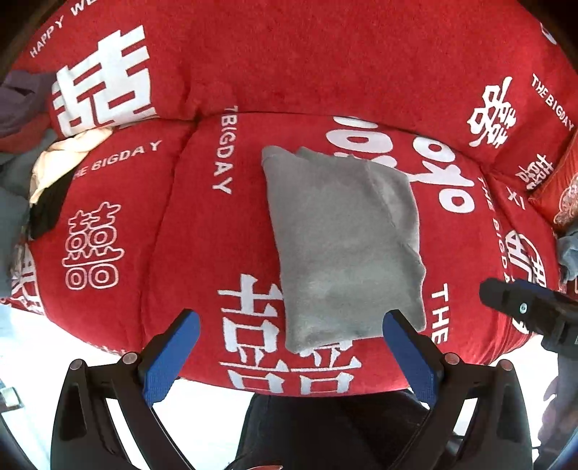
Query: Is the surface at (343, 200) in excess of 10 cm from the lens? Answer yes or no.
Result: yes
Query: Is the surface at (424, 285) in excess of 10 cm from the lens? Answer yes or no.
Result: yes
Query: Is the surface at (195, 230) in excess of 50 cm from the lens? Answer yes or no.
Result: no
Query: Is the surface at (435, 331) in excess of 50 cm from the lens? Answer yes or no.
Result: no
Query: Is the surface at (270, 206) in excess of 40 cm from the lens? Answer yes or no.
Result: no
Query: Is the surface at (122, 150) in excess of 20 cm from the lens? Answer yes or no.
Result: yes
